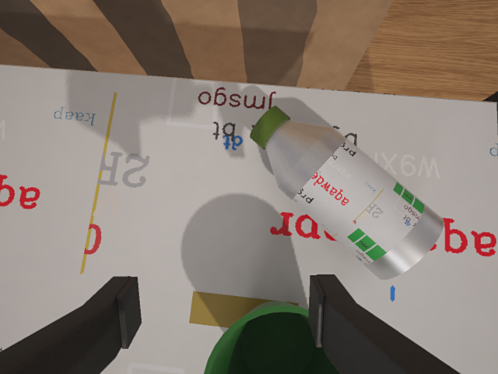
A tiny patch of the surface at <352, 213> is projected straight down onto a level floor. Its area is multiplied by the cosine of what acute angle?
30 degrees
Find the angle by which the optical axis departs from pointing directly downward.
10 degrees
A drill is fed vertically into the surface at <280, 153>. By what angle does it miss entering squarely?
49 degrees
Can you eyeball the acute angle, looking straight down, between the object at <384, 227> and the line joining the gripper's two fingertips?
44 degrees
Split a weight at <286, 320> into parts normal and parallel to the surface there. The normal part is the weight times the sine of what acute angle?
90 degrees
